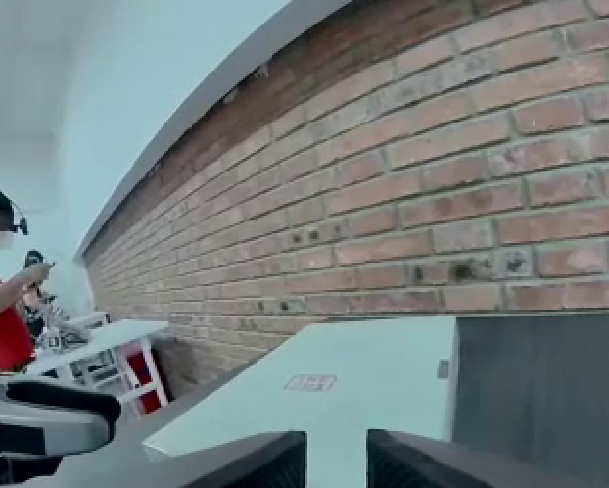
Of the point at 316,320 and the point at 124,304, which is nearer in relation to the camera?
the point at 316,320

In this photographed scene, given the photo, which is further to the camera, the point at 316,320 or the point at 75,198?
the point at 75,198

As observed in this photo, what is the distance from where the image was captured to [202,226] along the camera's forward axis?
1.086m

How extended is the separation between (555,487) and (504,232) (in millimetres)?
491

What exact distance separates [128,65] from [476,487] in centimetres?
150.4

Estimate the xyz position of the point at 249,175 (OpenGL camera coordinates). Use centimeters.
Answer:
(-15.9, 19.9, -86.7)

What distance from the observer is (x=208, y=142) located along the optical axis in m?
0.989

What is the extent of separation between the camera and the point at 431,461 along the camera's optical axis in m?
0.070

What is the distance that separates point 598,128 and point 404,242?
1.298 feet

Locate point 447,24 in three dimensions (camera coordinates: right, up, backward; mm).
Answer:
(246, 413, -455)

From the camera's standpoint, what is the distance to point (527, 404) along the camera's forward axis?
22.4 centimetres

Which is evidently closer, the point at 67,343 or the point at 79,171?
the point at 67,343

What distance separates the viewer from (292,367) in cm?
32.2

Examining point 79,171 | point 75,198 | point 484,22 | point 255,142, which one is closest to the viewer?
point 484,22

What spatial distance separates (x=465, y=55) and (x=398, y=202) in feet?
0.985

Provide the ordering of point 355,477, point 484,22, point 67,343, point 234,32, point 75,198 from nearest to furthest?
point 355,477, point 484,22, point 234,32, point 67,343, point 75,198

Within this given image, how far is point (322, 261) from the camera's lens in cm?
72.4

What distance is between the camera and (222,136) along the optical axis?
93.1 cm

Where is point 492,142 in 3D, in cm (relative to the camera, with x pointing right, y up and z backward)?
(31.1, 18.2, -43.9)

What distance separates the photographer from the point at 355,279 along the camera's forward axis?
2.181ft

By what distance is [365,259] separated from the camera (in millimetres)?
641

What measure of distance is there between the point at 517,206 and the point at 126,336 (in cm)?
138.1

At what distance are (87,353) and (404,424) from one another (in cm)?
125.2
